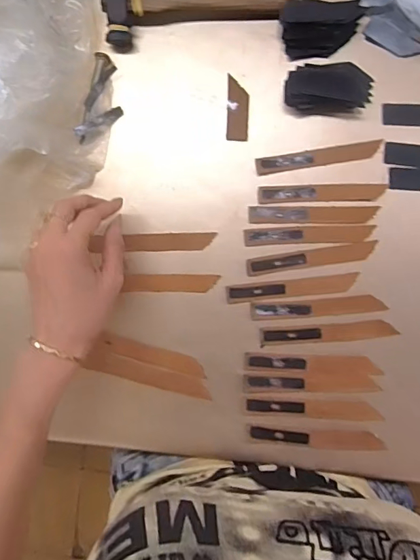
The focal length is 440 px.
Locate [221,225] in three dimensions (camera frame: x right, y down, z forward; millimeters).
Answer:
(12, -59, 437)

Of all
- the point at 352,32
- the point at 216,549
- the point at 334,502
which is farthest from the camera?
the point at 352,32

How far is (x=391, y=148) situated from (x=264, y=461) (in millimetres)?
319

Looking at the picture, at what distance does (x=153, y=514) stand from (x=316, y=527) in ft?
0.29

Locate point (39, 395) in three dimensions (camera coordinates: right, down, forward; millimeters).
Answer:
(-127, 80, 359)

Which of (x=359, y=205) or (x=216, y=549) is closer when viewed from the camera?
(x=216, y=549)

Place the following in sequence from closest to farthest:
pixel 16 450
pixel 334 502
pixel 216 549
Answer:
pixel 216 549, pixel 334 502, pixel 16 450

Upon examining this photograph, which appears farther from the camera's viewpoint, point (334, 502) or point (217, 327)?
point (217, 327)

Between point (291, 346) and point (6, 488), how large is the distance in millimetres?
252

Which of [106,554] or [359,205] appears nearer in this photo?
[106,554]

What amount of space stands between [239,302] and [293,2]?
301mm

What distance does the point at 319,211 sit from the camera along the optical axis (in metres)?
0.43

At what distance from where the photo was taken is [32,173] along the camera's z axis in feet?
1.39

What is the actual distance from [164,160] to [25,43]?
6.48 inches

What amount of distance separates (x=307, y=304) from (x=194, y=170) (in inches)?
6.72

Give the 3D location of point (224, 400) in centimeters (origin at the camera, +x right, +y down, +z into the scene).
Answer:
(1.5, 10.5, 44.9)

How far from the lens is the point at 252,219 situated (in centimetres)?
43.2

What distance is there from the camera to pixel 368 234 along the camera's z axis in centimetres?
42.9

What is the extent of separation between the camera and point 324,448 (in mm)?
441

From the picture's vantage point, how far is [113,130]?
0.44 meters

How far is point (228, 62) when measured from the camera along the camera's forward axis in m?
0.42

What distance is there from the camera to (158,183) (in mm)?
439

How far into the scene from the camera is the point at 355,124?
422mm
